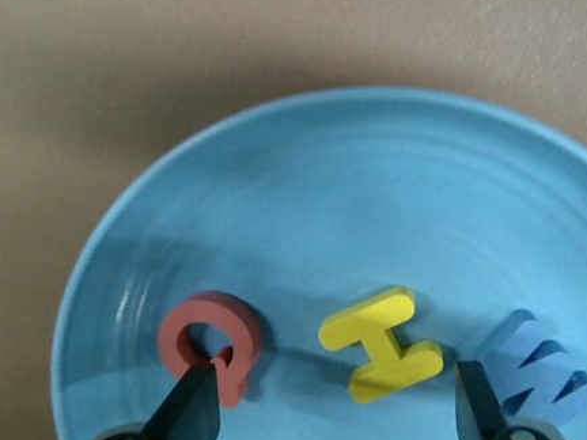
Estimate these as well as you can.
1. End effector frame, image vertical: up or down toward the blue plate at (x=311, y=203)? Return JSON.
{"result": "up"}
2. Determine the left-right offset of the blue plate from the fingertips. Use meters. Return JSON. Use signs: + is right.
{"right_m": -0.007}
